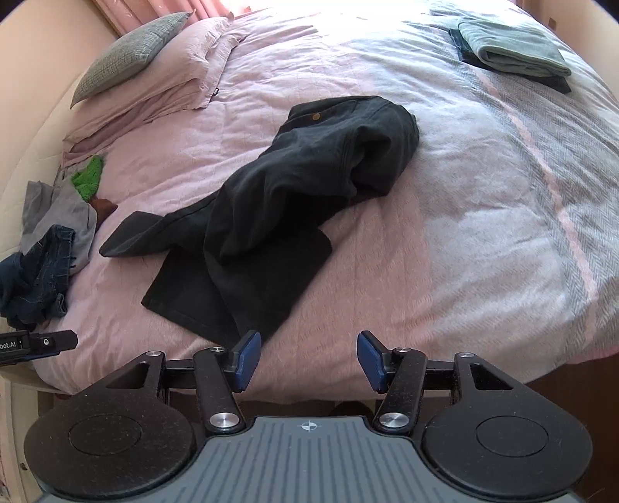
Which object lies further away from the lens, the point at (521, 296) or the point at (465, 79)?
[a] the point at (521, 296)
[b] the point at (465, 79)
b
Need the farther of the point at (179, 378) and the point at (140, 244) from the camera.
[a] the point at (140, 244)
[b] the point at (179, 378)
a
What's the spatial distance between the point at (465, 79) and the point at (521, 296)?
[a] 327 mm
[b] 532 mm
b
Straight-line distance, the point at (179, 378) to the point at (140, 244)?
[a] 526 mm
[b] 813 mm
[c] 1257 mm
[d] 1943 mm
a
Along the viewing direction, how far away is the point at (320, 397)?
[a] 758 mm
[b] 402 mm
b
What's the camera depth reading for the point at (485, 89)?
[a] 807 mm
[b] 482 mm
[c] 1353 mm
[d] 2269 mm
b
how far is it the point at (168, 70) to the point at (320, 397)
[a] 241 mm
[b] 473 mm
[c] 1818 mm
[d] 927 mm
d
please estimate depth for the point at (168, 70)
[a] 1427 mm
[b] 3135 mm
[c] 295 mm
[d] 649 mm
d
